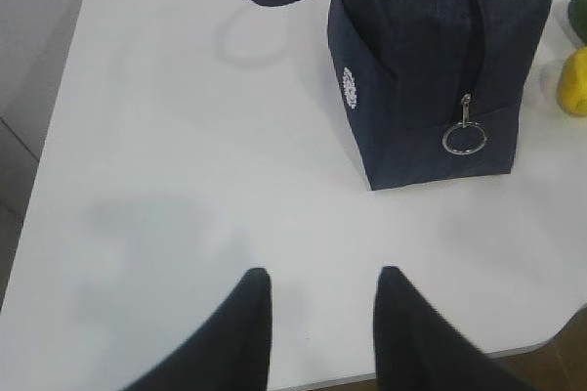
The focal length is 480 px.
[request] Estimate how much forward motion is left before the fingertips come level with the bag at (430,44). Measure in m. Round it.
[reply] 0.23 metres
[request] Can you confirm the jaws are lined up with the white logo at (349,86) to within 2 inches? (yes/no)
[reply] Yes
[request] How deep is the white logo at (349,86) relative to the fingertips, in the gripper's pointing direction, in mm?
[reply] 320 millimetres
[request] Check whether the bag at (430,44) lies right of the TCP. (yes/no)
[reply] Yes
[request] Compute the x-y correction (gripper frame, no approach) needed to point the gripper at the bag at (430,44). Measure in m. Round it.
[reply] Right by 0.07 metres / up by 0.04 metres
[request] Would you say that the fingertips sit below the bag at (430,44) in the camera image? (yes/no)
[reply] Yes
